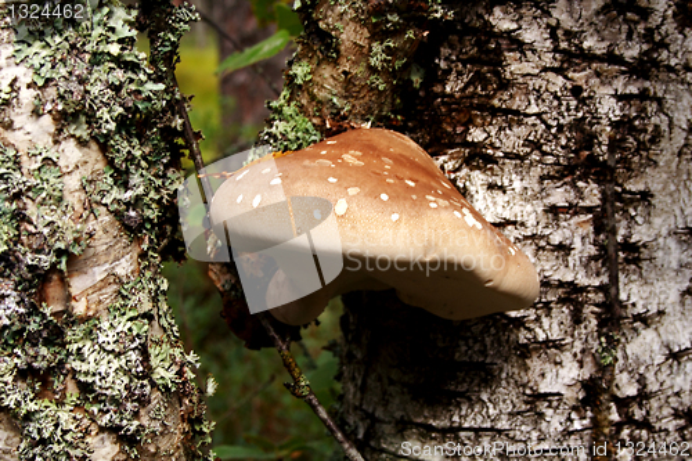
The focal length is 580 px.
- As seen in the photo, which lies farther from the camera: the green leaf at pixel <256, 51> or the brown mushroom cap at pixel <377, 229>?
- the green leaf
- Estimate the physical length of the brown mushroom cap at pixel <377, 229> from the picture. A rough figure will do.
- approx. 12 centimeters
